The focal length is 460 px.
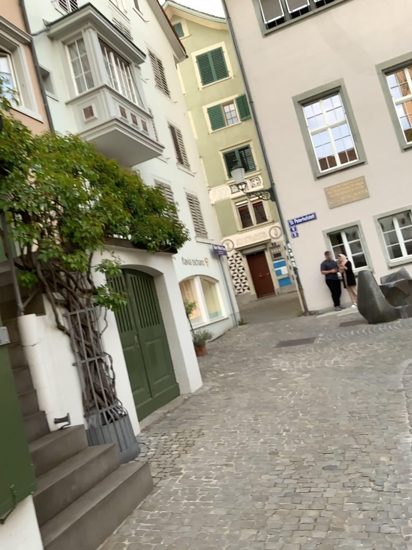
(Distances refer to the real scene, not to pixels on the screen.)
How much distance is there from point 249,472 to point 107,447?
1151 millimetres

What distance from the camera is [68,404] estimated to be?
4.20m

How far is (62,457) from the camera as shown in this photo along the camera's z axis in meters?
3.35

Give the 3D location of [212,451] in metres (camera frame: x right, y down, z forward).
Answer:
(0.05, 1.62, 4.21)

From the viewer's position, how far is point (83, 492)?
10.4 feet

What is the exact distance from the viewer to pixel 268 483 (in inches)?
134

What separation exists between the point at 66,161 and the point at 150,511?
10.3 ft

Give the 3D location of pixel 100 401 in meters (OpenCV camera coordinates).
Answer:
(-1.02, 1.23, 4.43)

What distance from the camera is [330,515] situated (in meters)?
2.82

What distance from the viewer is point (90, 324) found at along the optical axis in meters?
4.58

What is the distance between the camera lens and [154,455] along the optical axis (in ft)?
14.1

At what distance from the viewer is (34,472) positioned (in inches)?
118

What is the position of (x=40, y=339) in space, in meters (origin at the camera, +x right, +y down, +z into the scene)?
(-1.45, 0.58, 4.02)

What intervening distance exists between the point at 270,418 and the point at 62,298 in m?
2.47

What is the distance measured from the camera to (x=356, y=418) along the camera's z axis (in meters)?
4.45
